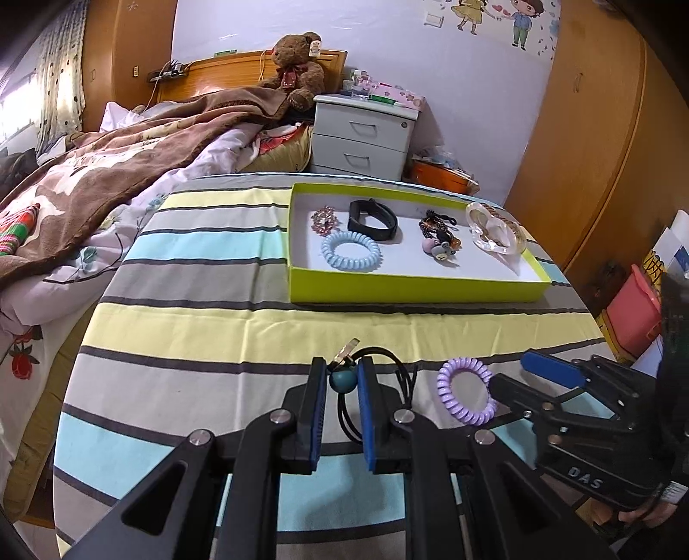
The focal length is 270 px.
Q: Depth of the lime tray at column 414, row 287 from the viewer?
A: 7.7 in, roughly.
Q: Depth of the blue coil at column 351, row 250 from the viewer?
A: 9.8 in, roughly.
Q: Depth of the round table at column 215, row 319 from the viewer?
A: 6.9 in, roughly.
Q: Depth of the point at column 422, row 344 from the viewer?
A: 7.4 in, roughly.
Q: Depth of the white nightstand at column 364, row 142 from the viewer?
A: 35.2 in, roughly.
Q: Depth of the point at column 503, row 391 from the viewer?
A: 5.4 in, roughly.
